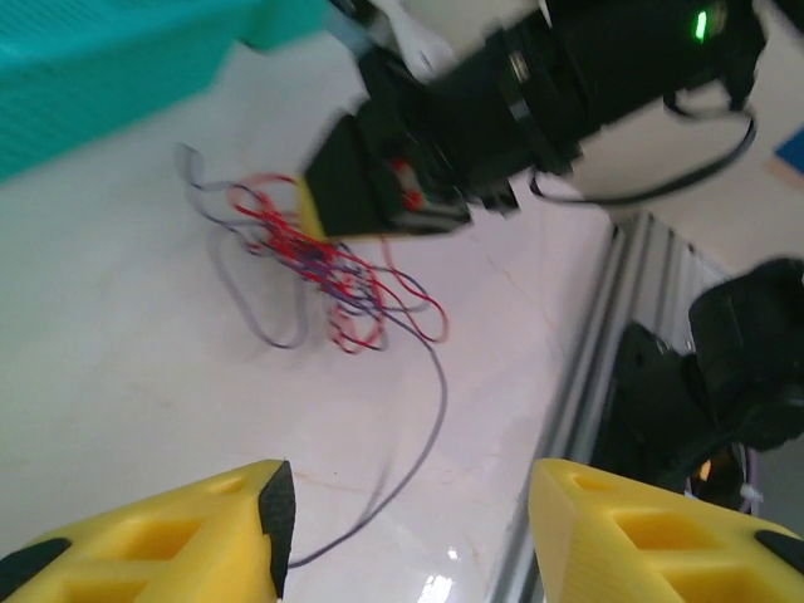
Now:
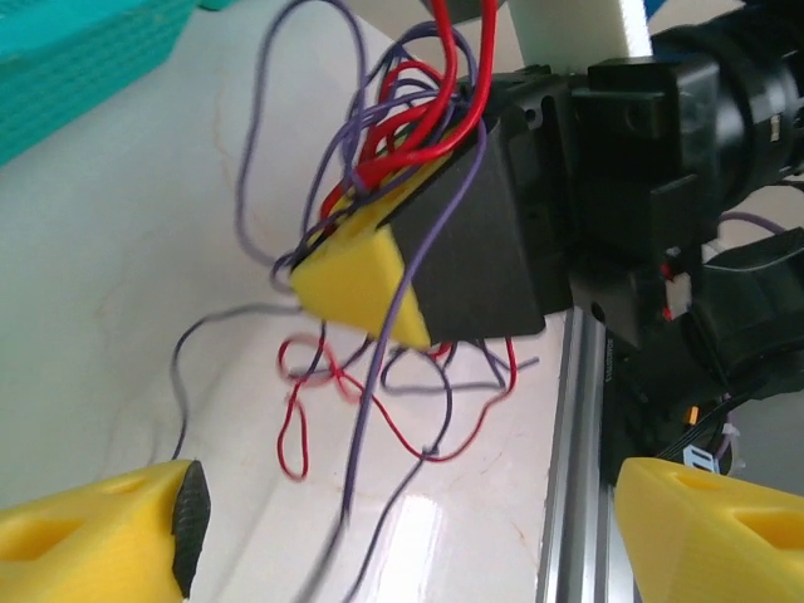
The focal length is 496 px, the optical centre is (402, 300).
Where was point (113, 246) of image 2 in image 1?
[126, 231]
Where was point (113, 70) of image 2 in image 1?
[151, 87]
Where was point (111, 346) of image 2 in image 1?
[104, 312]
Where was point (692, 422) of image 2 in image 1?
[703, 477]
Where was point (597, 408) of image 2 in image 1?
[588, 443]
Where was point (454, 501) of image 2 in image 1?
[406, 506]
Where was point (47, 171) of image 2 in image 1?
[85, 166]
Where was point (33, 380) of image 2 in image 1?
[30, 330]
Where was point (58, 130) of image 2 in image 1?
[103, 135]
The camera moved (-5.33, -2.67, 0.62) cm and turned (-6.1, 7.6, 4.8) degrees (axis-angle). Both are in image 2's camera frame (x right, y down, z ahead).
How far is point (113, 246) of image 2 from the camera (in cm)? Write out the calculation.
Match in image 1: (126, 231)
Lens distortion: small
Corrected for the turn = (126, 231) rotated by (6.1, -7.6, -4.8) degrees = (18, 196)
Disparity in x = 18 − 113 = -95 px
Pixels from centre = 18 − 402 = -384 px
Depth = (focal length × move right − pixels from centre × move ahead) / disparity = (496 × (-5.33) − (-384) × 0.62) / (-95) = (-2643.68 − (-238.08)) / (-95) = -2405.6 / (-95) = 25.3 cm
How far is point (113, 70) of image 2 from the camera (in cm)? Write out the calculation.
Match in image 1: (151, 87)
Lens distortion: small
Corrected for the turn = (151, 87) rotated by (6.1, -7.6, -4.8) degrees = (22, 27)
Disparity in x = 22 − 113 = -91 px
Pixels from centre = 22 − 402 = -380 px
Depth = (focal length × move right − pixels from centre × move ahead) / disparity = (496 × (-5.33) − (-380) × 0.62) / (-91) = (-2643.68 − (-235.6)) / (-91) = -2408.08 / (-91) = 26.5 cm
